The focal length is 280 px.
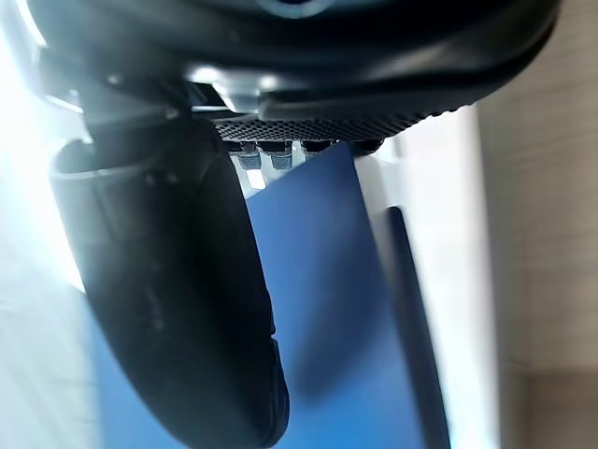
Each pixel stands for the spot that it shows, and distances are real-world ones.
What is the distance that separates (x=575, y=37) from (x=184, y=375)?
296mm

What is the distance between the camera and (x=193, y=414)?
69 mm

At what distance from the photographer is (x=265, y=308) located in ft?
0.26

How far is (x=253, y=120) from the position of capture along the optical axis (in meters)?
0.07

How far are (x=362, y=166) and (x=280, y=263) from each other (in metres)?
0.05

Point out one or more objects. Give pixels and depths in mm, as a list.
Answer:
- blue cover (336,310): 110 mm

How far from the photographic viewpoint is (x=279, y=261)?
4.41 inches

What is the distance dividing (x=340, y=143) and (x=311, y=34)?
0.197ft

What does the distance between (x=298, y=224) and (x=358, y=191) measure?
0.03 metres

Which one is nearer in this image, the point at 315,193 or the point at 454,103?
the point at 454,103

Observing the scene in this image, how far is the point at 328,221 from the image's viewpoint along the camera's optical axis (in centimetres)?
10.8

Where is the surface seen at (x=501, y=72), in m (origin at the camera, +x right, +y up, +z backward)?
(0.045, 0.034, -0.064)

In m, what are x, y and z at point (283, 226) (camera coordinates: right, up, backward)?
(-0.008, -0.001, -0.112)

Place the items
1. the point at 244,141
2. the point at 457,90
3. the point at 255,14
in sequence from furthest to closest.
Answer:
1. the point at 244,141
2. the point at 457,90
3. the point at 255,14

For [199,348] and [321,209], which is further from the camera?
[321,209]

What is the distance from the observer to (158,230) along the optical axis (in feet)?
0.17

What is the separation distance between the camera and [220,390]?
0.07 metres

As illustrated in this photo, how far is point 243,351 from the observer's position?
2.78 inches
